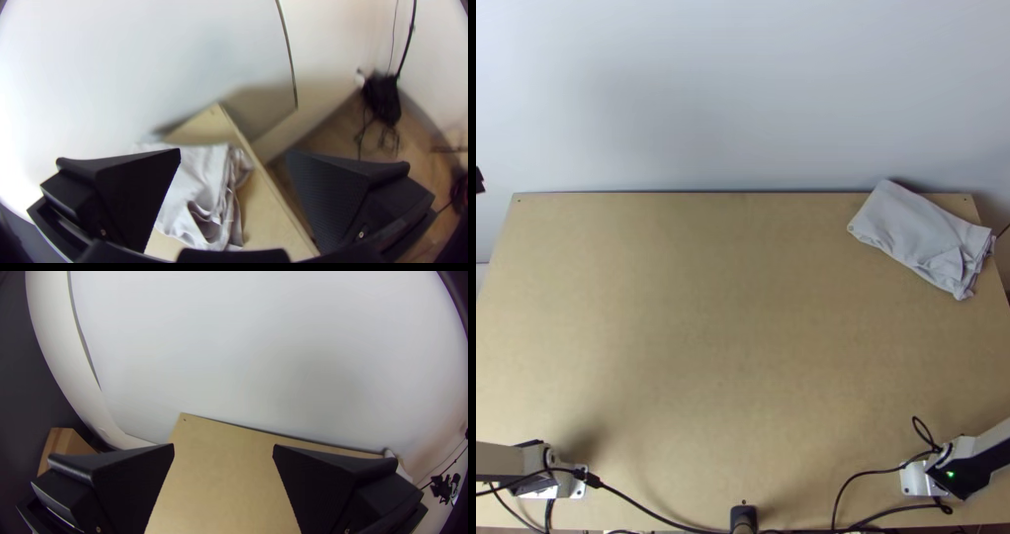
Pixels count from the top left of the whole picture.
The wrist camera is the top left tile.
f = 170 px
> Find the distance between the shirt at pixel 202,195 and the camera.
23.9 centimetres
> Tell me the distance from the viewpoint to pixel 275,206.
22.4 centimetres
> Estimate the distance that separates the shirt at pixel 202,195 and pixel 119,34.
32.6 centimetres
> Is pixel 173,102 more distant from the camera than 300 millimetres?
yes
